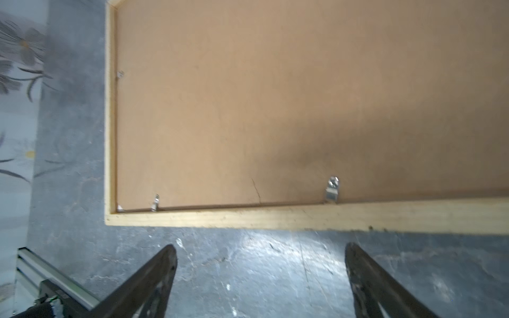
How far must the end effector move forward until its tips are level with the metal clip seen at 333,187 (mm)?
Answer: 50 millimeters ahead.
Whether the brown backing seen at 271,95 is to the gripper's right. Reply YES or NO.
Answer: YES
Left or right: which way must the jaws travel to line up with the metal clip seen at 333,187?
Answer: Pretty sure it's right.
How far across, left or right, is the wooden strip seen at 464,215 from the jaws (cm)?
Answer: 11.1 centimeters to the right, approximately.
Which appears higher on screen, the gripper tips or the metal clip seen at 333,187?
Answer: In the photo, the metal clip seen at 333,187 appears higher than the gripper tips.
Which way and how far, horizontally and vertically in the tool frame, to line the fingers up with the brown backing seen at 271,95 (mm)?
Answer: Move the gripper 12 millimeters to the right and 57 millimeters up.
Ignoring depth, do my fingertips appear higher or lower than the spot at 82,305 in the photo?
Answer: In the photo, the fingertips appear higher than the spot at 82,305.
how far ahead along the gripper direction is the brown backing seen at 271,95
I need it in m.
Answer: 0.109 meters in the pointing direction.
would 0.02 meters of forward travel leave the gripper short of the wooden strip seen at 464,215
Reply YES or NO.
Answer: NO
